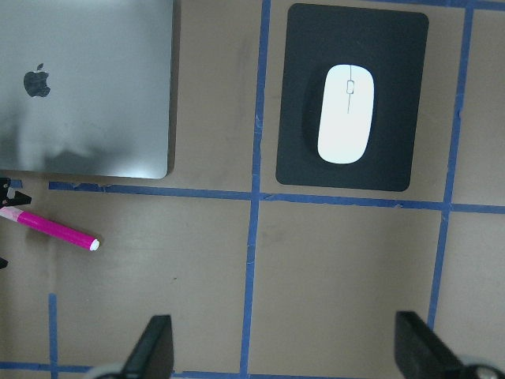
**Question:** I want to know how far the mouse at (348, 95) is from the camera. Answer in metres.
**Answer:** 0.413m

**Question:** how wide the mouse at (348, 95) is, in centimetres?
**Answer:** 5.7cm

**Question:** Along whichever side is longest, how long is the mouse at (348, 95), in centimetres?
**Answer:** 11.2cm

